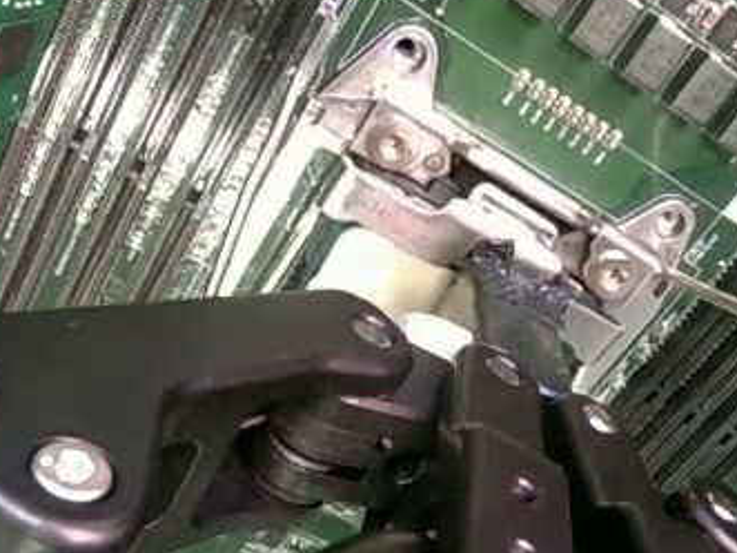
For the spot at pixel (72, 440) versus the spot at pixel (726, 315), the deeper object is the spot at pixel (726, 315).
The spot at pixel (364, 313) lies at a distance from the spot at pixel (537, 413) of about 26mm.
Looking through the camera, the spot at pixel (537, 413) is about 114mm away.
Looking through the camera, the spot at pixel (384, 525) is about 112mm away.
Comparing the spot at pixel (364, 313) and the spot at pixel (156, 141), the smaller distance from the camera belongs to the spot at pixel (364, 313).
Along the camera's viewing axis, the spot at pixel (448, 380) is 118mm out.
